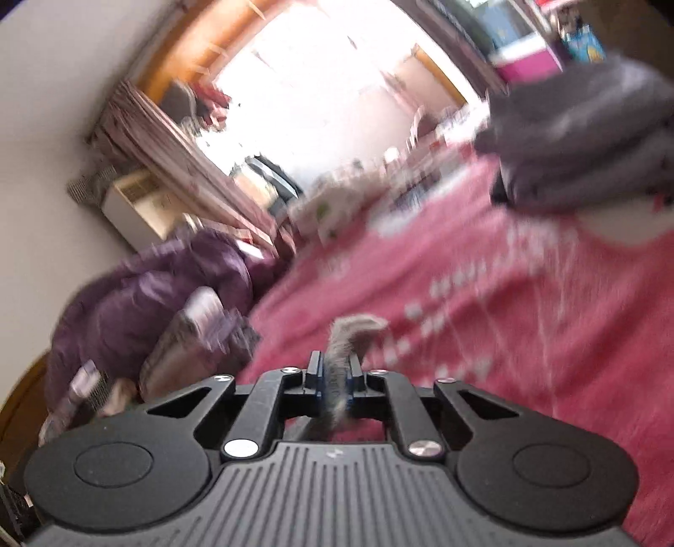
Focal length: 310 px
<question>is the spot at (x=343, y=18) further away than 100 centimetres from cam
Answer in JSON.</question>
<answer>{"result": true}</answer>
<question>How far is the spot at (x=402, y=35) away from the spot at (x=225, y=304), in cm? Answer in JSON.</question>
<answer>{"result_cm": 310.0}</answer>
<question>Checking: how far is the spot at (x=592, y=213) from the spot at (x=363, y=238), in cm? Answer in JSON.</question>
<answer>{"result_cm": 38.1}</answer>
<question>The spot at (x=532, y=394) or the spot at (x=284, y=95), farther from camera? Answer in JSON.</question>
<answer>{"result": "spot at (x=284, y=95)"}</answer>
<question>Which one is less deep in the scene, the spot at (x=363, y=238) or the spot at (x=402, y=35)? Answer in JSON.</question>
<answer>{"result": "spot at (x=363, y=238)"}</answer>
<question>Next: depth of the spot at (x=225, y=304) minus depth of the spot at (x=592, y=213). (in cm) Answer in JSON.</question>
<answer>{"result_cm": 56.0}</answer>
